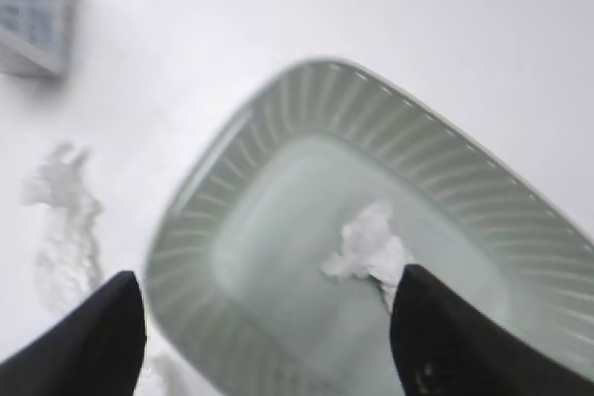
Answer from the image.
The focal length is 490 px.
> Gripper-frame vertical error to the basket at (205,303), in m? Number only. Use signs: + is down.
0.090
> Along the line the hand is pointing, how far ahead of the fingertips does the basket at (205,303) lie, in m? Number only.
0.128
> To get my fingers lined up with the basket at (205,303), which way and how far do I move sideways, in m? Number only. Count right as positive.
-0.035
